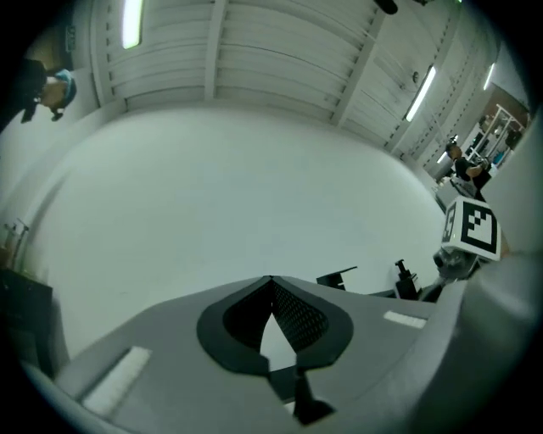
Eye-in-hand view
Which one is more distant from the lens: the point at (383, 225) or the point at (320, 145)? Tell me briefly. The point at (320, 145) is further away.
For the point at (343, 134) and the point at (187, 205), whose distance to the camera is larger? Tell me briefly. The point at (343, 134) is the more distant one.
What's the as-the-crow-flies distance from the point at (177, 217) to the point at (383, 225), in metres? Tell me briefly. About 0.817 m, straight-line.
